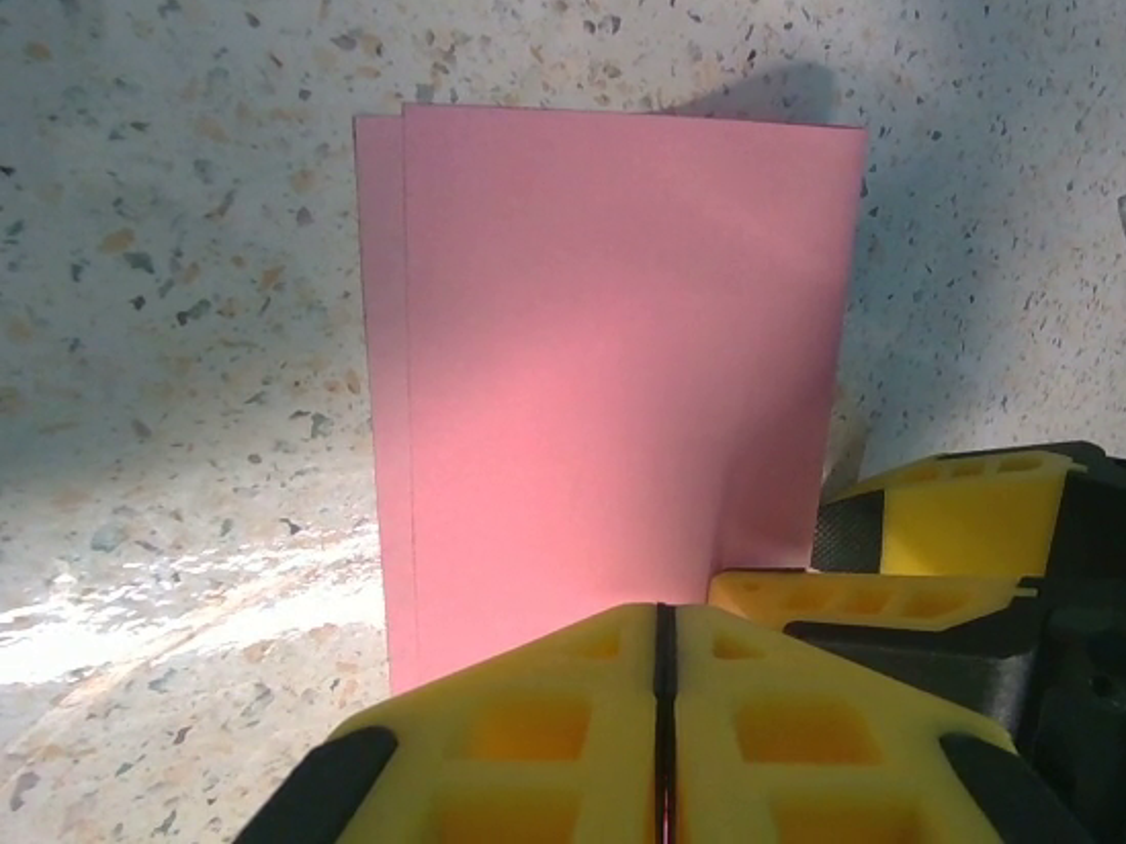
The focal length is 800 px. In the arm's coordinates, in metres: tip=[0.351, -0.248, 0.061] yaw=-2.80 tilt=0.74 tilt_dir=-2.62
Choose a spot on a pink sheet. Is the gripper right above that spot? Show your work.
Pink sheet: pixel (621, 291)
Going straight down, the gripper lands at: (462, 484)
Error right in the picture: about 0.030 m
Error up in the picture: about 0.028 m
Picture right, in the arm's axes = (cos(yaw), sin(yaw)) = (cos(-2.80), sin(-2.80)) = (-0.942, -0.335)
Picture up, in the arm's axes = (-sin(yaw), cos(yaw)) = (0.335, -0.942)
Move = error right * picture right + error up * picture up = 0.030 * (-0.942, -0.335) + 0.028 * (0.335, -0.942) = (-0.019, -0.036) m
New position = tip + move = (0.351, -0.248) + (-0.019, -0.036) = (0.332, -0.284) m
Length of the move = sqrt((-0.019)^2 + (-0.036)^2) = 0.041 m
Lined up (within 0.02 m)? 0.041 >= 0.02, so no
